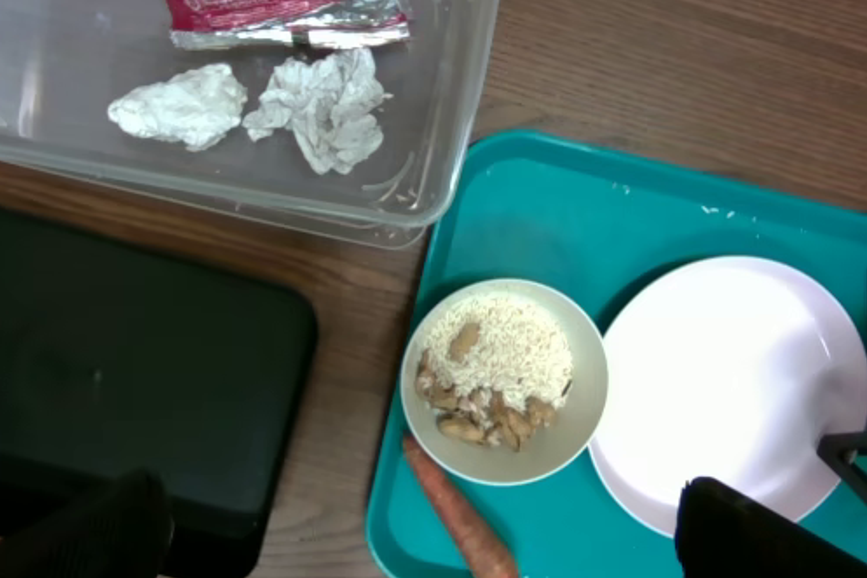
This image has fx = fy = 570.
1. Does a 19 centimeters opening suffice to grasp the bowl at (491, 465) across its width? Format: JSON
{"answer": true}
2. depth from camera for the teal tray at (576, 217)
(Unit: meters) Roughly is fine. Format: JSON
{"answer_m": 0.36}
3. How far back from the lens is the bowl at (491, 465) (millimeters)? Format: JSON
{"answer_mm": 338}
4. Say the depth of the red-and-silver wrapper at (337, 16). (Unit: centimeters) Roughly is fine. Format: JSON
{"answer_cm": 31}
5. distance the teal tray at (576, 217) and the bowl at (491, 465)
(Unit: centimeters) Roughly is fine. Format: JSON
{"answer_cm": 16}
